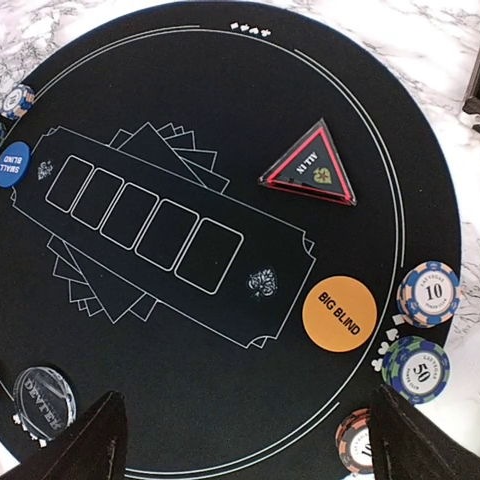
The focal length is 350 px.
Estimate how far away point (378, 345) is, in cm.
20.6
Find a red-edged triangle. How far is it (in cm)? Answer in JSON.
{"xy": [310, 169], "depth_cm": 23.6}
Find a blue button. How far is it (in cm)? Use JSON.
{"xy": [12, 164], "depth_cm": 27.8}
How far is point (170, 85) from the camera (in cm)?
27.7
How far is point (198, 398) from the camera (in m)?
0.212
